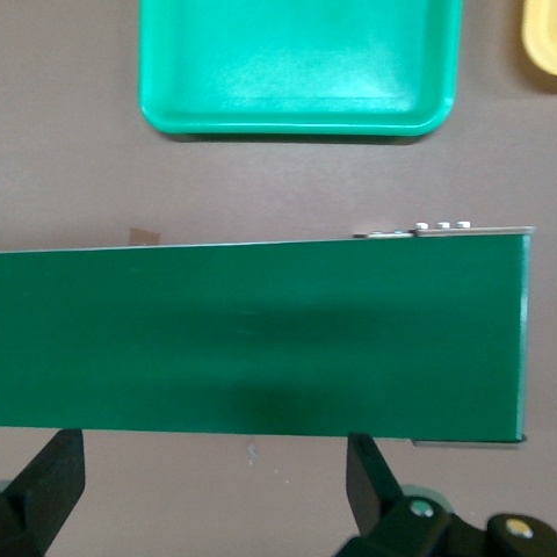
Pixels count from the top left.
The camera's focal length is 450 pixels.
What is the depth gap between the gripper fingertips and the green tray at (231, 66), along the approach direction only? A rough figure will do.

25 cm

